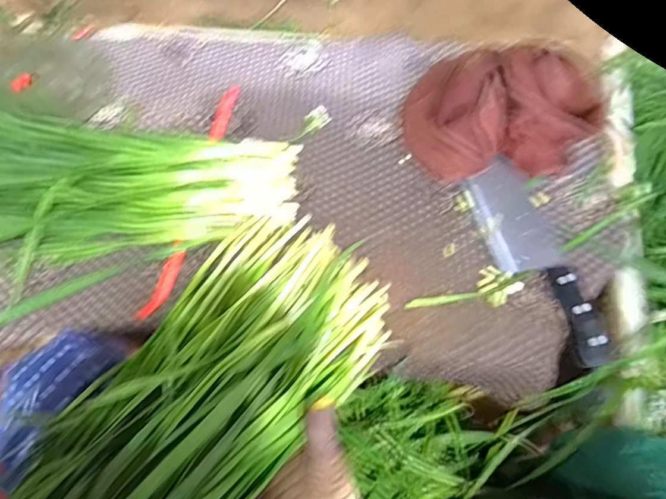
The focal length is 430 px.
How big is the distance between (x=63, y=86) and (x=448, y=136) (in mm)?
499

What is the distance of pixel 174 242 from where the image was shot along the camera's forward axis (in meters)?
0.445

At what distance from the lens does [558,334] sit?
40.4 centimetres

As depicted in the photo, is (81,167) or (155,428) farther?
(81,167)

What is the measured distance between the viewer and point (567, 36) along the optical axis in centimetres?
114.6

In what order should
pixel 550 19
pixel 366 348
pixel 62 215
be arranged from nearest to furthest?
1. pixel 366 348
2. pixel 62 215
3. pixel 550 19

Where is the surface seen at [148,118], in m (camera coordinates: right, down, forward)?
(-0.234, -0.166, 0.543)

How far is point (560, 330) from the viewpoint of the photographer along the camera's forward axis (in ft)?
1.328

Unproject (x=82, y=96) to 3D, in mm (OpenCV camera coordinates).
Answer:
(-326, -199, 559)

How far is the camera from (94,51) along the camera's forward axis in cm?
60.3

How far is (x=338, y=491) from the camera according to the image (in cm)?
31.7

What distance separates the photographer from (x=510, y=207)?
0.467m

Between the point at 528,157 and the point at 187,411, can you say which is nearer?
the point at 187,411

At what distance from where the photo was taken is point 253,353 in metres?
0.321

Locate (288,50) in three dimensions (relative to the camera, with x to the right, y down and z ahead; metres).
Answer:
(-0.063, -0.279, 0.601)

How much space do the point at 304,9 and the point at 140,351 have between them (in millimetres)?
1155

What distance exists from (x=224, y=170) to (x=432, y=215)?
232 millimetres

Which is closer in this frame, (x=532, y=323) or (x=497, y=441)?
(x=532, y=323)

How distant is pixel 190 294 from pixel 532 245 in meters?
0.340

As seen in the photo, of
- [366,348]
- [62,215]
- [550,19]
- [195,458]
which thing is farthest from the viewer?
[550,19]

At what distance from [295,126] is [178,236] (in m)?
0.199

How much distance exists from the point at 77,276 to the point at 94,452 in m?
0.186

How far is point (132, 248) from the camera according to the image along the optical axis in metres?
0.445
